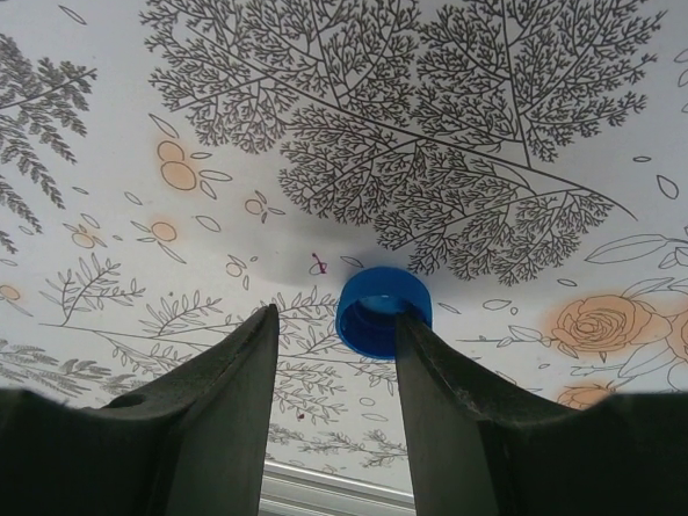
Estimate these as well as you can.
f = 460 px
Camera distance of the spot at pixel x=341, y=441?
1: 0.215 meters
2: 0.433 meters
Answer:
1: 0.215 meters
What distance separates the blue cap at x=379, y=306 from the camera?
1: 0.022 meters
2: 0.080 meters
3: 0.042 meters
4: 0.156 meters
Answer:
4: 0.156 meters
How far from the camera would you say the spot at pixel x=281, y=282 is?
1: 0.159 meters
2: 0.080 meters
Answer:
1: 0.159 meters
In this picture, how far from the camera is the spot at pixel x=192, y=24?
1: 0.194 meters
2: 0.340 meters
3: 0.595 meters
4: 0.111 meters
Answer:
4: 0.111 meters
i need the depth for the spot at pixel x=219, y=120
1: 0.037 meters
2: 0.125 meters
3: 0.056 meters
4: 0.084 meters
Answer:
2: 0.125 meters
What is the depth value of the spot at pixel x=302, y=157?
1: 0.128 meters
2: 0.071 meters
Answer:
1: 0.128 meters
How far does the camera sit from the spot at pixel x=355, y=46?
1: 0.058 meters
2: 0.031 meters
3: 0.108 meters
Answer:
3: 0.108 meters
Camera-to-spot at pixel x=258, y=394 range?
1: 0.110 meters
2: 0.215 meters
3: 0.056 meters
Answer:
1: 0.110 meters
